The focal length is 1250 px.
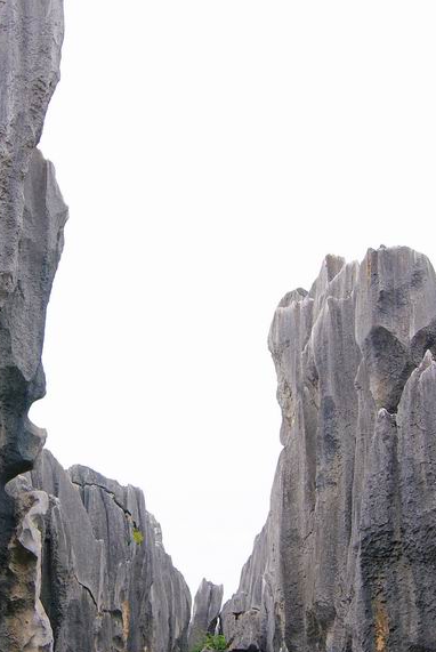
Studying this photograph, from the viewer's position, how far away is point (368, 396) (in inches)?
601

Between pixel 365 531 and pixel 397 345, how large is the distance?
312cm

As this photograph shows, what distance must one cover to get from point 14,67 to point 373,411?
5.71 m

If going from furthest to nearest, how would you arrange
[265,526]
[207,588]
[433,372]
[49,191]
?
[207,588] → [265,526] → [49,191] → [433,372]

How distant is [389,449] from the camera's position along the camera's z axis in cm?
1320

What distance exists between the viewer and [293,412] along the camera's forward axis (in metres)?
19.9

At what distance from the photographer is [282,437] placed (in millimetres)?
20749

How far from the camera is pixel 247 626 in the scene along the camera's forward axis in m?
32.9

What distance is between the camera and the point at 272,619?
103 feet

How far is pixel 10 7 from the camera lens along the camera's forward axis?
13.6 metres

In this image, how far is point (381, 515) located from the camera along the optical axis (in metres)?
12.9

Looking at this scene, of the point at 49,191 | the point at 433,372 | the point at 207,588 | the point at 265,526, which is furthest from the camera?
the point at 207,588

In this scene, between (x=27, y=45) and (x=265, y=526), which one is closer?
(x=27, y=45)

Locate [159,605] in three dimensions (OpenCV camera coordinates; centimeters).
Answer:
(-174, 831, 3697)

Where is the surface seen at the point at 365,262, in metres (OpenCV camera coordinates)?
(1.88, -0.81, 16.20)

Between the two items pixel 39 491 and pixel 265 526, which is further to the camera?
pixel 265 526

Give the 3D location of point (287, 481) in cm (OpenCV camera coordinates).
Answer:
(106, 240, 1940)

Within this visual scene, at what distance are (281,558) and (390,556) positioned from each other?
619 centimetres

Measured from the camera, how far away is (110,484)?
35.8m

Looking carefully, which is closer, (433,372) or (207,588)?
(433,372)

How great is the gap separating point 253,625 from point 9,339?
65.7 ft

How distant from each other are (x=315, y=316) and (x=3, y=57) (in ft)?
28.7

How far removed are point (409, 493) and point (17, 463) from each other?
4.58 meters
